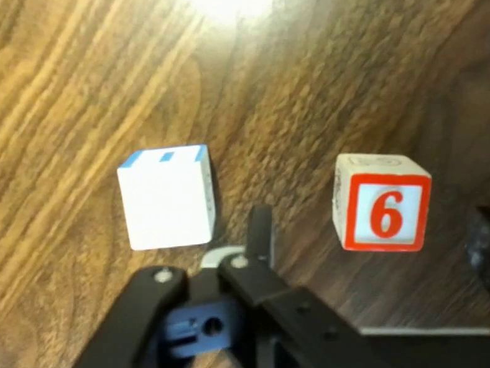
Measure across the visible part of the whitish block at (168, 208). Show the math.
True size ≈ 4.0 cm
Endpoints: (162, 147), (172, 247)
Apparent size = √((172 - 162)² + (247 - 147)²) = 100 px
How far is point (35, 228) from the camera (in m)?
0.19
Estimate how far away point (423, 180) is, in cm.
15.8
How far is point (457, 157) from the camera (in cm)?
19.2
